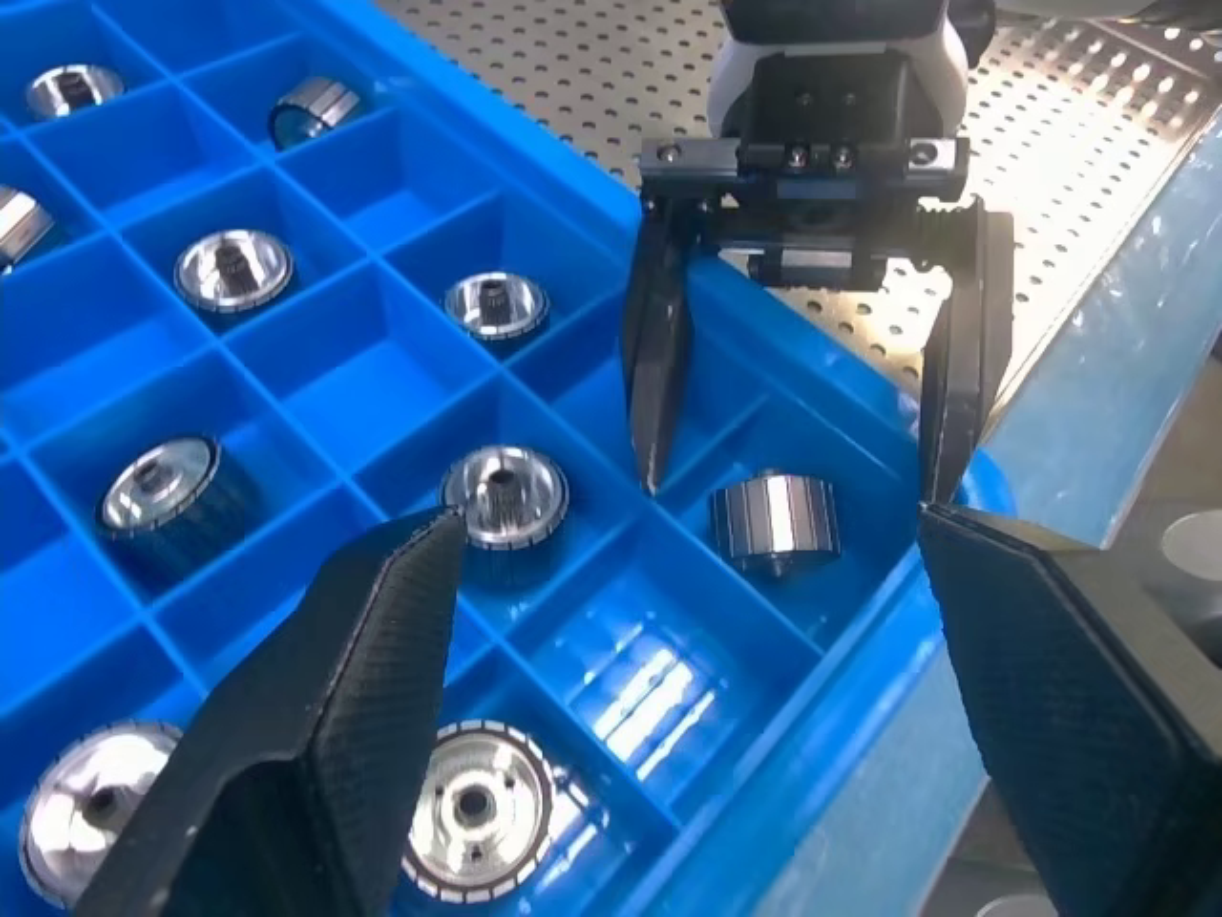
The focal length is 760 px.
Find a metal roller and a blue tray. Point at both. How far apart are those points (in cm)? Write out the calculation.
Metal roller: at (774, 520), depth ≈ 20.3 cm
Blue tray: at (707, 705), depth ≈ 19.7 cm
Offset across the image ≈ 5.2 cm
Depth offset = 20.3 - 19.7 = 0.6 cm
Total distance = sqrt(offset across the image^2 + depth offset^2) = sqrt(5.2^2 + 0.6^2) = 5.2 cm
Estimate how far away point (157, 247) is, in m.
0.231
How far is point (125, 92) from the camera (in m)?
0.272
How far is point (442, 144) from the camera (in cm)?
25.6
